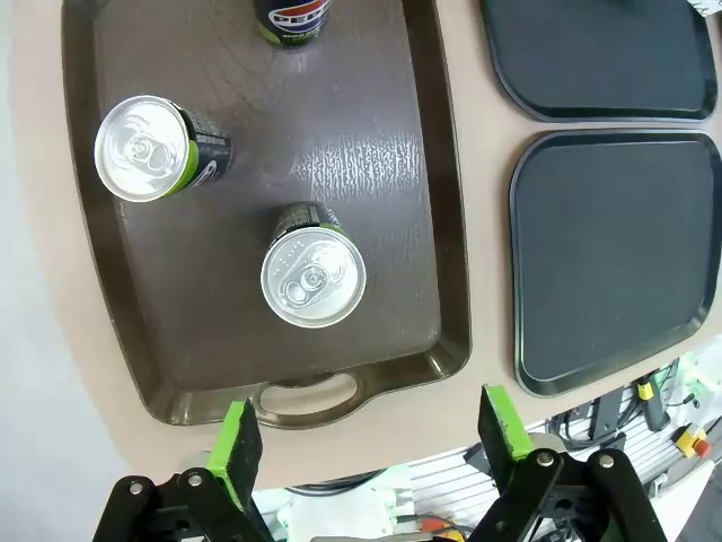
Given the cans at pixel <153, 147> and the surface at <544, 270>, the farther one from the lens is the surface at <544, 270>.
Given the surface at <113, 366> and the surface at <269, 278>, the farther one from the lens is the surface at <113, 366>.
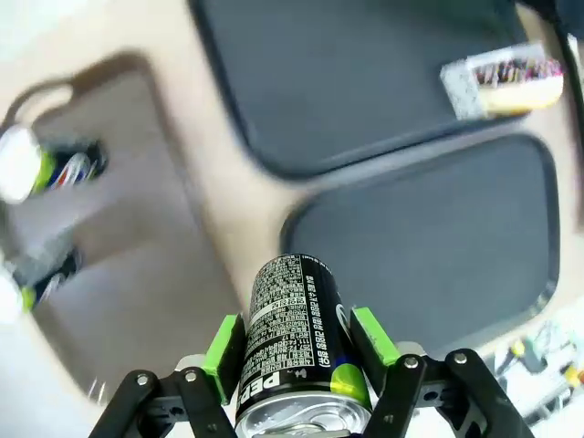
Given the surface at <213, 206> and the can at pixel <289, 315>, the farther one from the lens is the surface at <213, 206>.
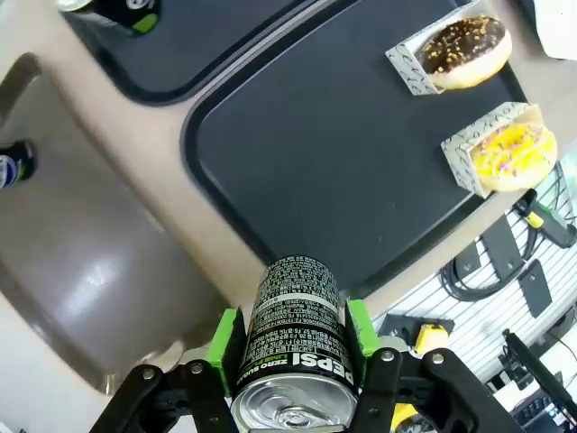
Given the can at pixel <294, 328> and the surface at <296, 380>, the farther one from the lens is the can at pixel <294, 328>.
